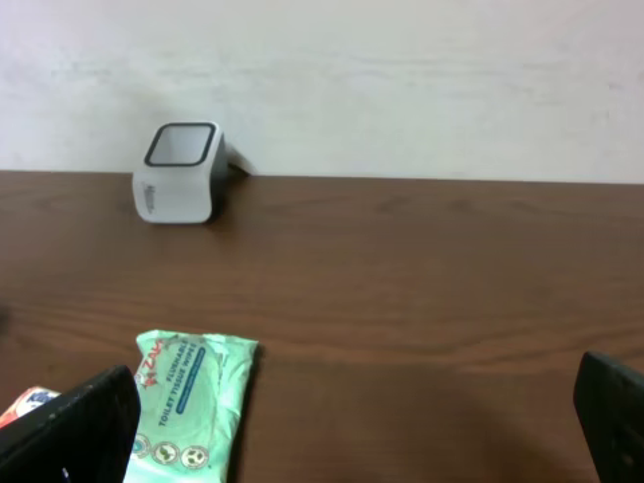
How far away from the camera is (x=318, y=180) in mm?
602

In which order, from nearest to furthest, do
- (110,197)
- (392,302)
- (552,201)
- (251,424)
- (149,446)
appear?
(149,446), (251,424), (392,302), (552,201), (110,197)

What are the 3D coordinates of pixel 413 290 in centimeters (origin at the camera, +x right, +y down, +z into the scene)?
(8.3, 4.4, 38.6)

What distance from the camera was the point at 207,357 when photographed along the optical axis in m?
0.286

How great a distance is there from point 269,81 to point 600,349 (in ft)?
1.537

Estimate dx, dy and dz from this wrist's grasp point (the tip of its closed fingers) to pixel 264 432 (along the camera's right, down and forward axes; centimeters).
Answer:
(-4.0, 8.4, 17.7)

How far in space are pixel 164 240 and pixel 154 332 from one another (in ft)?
0.569

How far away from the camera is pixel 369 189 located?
1.871ft

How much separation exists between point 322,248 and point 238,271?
0.089 metres

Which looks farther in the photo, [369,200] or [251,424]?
[369,200]

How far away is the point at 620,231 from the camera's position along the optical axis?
45.8 centimetres

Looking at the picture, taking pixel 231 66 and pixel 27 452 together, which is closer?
pixel 27 452

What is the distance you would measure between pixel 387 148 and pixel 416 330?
1.024 feet

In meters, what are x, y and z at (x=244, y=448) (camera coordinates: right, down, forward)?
(-0.046, 0.124, 0.264)

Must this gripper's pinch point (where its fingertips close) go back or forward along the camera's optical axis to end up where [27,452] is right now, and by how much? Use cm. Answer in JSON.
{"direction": "back", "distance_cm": 2.8}

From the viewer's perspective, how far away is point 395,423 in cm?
27.1

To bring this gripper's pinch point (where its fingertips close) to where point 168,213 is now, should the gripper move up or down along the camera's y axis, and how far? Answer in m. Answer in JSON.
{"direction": "up", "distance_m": 0.066}

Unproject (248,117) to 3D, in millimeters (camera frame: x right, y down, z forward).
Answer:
(-97, -166, 589)

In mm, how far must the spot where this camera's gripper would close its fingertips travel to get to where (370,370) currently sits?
224

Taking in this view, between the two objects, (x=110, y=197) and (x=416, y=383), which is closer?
(x=416, y=383)

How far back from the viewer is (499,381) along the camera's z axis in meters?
0.294

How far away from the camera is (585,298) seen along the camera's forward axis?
36.3 cm

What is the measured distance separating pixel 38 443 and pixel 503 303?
35.6cm

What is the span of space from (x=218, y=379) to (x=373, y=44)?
0.426m

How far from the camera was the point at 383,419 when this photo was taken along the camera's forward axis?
0.275 m

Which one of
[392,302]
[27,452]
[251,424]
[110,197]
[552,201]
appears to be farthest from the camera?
[110,197]

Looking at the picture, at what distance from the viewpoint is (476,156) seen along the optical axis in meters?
0.572
